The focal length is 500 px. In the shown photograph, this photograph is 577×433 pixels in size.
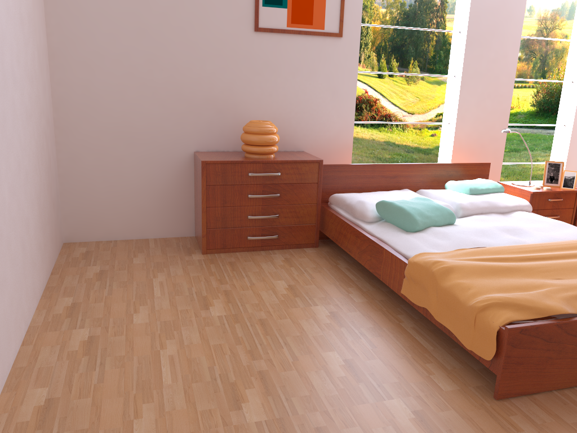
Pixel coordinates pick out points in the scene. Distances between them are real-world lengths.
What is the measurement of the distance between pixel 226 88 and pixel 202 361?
205 centimetres

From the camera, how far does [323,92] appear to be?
12.0 ft

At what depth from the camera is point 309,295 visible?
2.72m

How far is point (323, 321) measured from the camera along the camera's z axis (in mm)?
2426

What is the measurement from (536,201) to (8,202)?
3.32 meters

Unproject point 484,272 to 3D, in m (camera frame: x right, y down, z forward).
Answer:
(0.87, 0.25, 2.22)

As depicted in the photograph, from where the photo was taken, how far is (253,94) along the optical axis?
3516 millimetres

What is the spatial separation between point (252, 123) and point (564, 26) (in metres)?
4.62

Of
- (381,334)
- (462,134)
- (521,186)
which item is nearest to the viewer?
(381,334)

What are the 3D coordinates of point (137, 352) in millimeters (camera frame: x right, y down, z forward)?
(-630, 566, 2089)

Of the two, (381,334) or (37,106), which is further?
(37,106)

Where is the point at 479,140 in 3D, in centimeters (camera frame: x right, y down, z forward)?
(158, -63, 415)

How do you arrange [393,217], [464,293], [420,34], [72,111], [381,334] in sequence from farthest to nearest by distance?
[420,34]
[72,111]
[393,217]
[381,334]
[464,293]

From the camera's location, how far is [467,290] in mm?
2066

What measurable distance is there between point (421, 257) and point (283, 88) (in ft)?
5.75

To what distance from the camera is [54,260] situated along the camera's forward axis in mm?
3011

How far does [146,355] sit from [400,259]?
1.28 meters

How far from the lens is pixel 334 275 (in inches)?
119

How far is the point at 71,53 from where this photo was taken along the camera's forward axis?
3.13m

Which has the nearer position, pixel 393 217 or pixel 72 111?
pixel 393 217

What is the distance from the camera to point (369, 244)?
2825 mm

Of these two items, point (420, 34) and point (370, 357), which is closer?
point (370, 357)

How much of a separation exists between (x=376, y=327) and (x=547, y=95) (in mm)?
5009
